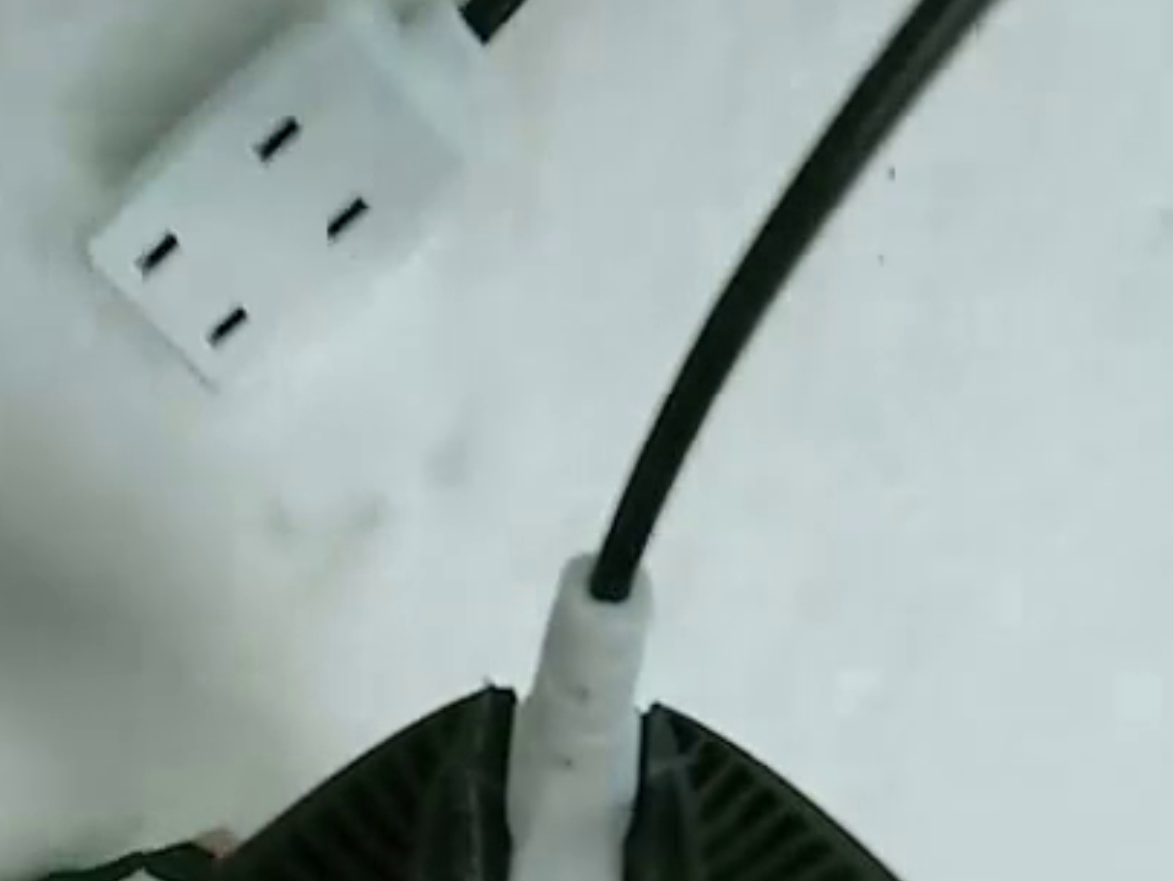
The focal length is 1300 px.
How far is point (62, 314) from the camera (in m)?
0.19
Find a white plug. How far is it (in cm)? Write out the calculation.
Pixel: (293, 189)
Edge pixels: (154, 322), (468, 26)
Size in pixels = √((468 - 154)² + (322 - 26)²) = 432 px
True size ≈ 5.7 cm
Distance = focal length × true size / size in pixels = 1300 × 5.7 / 432 = 17.2 cm
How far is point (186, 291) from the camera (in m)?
0.17
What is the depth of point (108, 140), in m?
0.18
